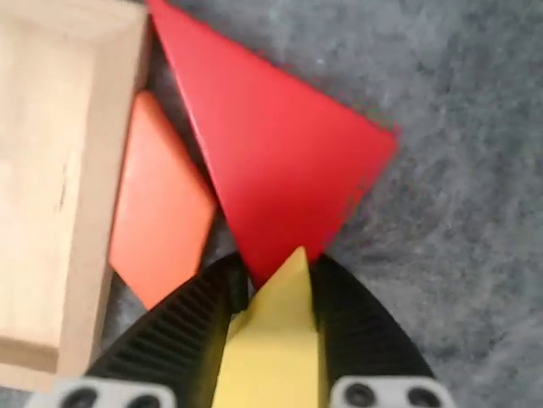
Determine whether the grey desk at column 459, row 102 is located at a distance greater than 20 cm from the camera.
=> Nope.
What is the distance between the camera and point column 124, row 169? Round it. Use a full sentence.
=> The photo places point column 124, row 169 at a depth of 10 cm.
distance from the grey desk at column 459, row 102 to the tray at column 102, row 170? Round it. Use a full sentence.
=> The grey desk at column 459, row 102 and the tray at column 102, row 170 are 10 cm apart.
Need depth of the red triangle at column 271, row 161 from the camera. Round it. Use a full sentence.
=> The red triangle at column 271, row 161 appears at a camera distance of 10 cm.
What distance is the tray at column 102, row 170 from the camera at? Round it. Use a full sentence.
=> From where the picture was taken, the tray at column 102, row 170 is about 10 cm away.
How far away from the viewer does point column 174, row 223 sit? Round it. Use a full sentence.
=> Point column 174, row 223 has a depth from the camera of 11 cm.
